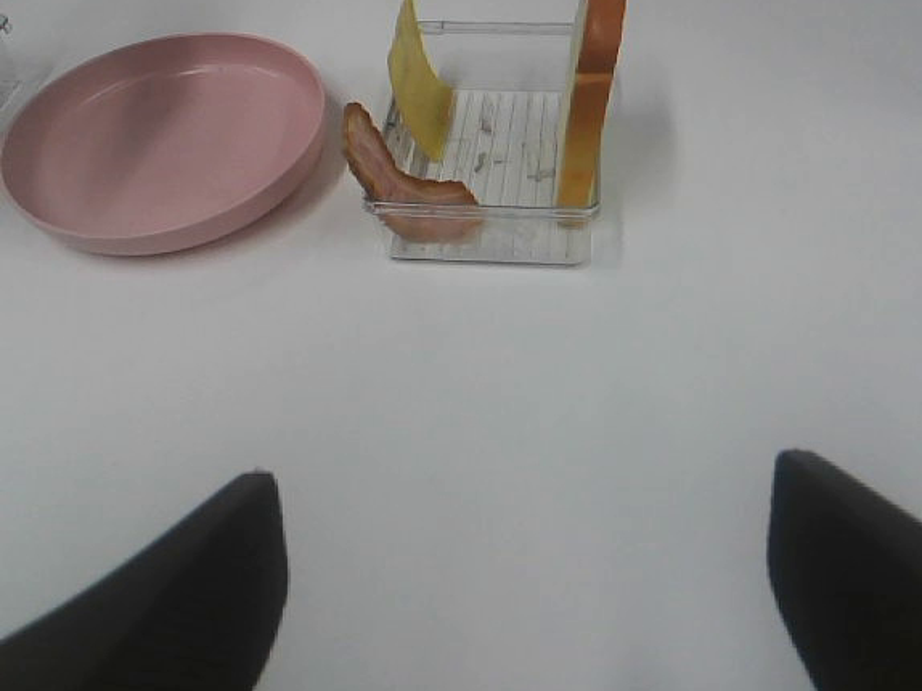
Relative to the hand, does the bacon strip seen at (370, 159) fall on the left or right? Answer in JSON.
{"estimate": "left"}

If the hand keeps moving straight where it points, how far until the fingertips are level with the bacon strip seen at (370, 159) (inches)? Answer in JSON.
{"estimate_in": 13.5}

